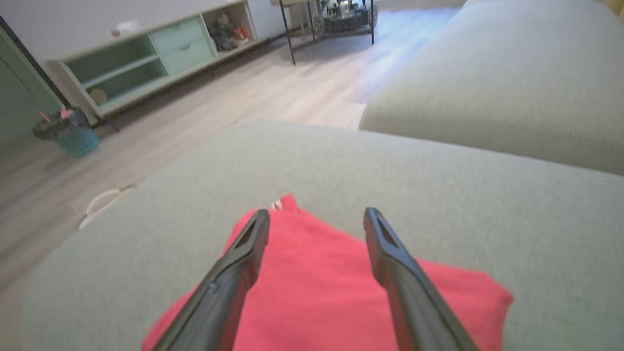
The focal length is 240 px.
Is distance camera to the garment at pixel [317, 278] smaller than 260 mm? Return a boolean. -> True
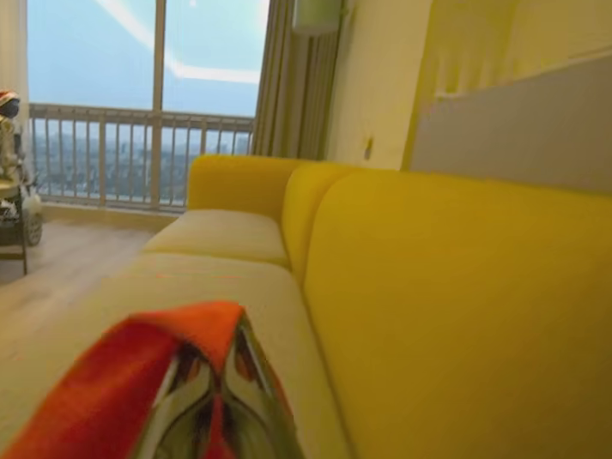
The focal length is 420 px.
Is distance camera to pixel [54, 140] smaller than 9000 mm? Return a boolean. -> True
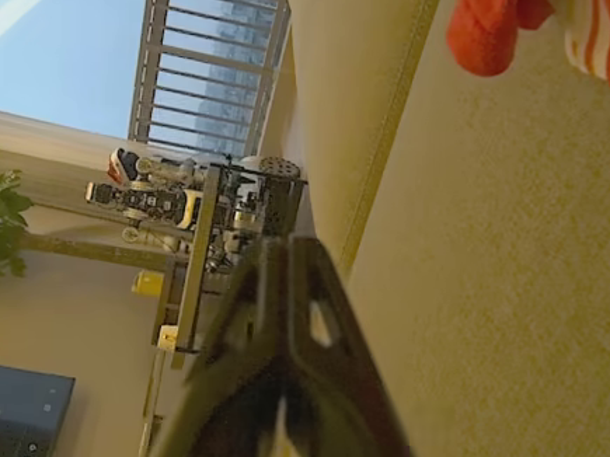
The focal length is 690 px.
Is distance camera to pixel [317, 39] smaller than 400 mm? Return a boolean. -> False
